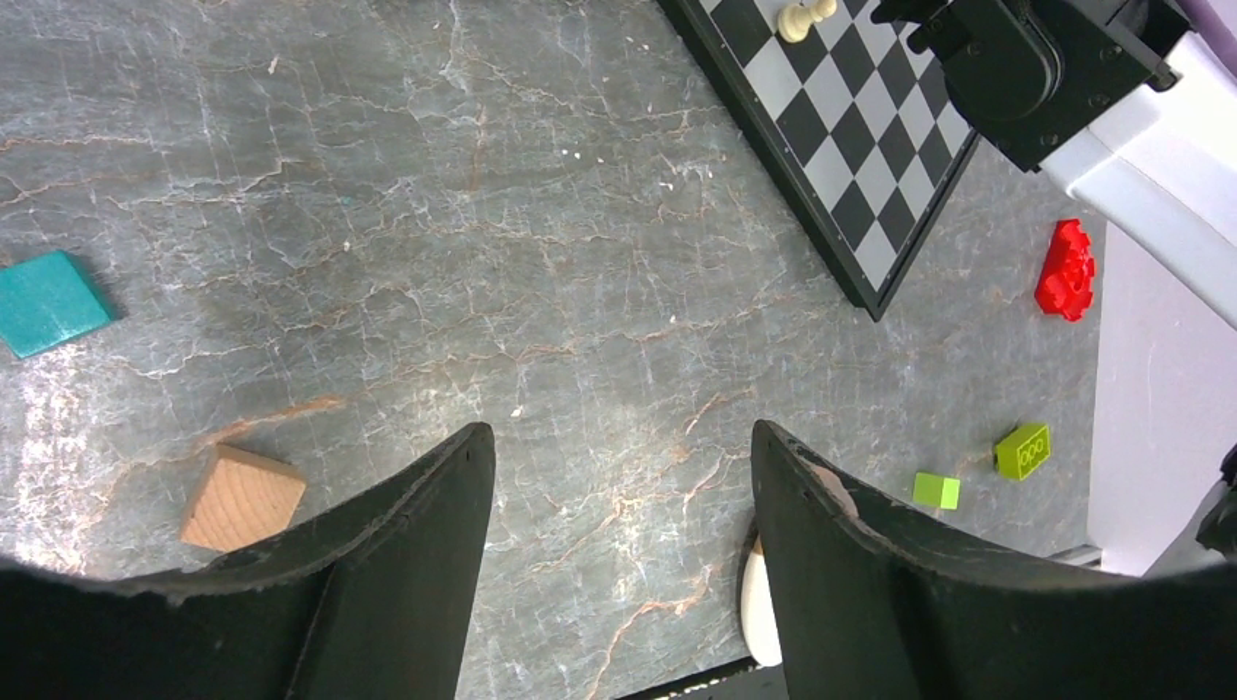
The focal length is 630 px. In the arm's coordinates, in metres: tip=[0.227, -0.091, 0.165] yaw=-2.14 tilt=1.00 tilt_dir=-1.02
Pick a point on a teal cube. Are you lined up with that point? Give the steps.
Teal cube: at (53, 306)
Where the gripper would land if it went straight down: (423, 390)
Offset right in the image: about -0.119 m
Offset up in the image: about 0.033 m
Image right, in the arm's axes = (cos(yaw), sin(yaw)) = (cos(-2.14), sin(-2.14)) = (-0.539, -0.842)
Image up, in the arm's axes = (-sin(yaw), cos(yaw)) = (0.842, -0.539)
Move = offset right * image right + offset up * image up = -0.119 * (-0.539, -0.842) + 0.033 * (0.842, -0.539) = (0.092, 0.082) m
Target = tip + move = (0.227, -0.091) + (0.092, 0.082) = (0.319, -0.009) m
Length of the move = sqrt(0.092^2 + 0.082^2) = 0.123 m
Lined up (within 0.02 m)? 0.123 >= 0.02, so no
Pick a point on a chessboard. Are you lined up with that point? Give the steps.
Chessboard: at (857, 131)
Where the gripper would land if it went straight down: (423, 390)
Offset right in the image: about 0.277 m
Offset up in the image: about 0.157 m
Image right, in the arm's axes = (cos(yaw), sin(yaw)) = (cos(-2.14), sin(-2.14)) = (-0.539, -0.842)
Image up, in the arm's axes = (-sin(yaw), cos(yaw)) = (0.842, -0.539)
Move = offset right * image right + offset up * image up = 0.277 * (-0.539, -0.842) + 0.157 * (0.842, -0.539) = (-0.017, -0.318) m
Target = tip + move = (0.227, -0.091) + (-0.017, -0.318) = (0.210, -0.409) m
Length of the move = sqrt((-0.017)^2 + (-0.318)^2) = 0.318 m
Lined up (within 0.02 m)? 0.318 >= 0.02, so no
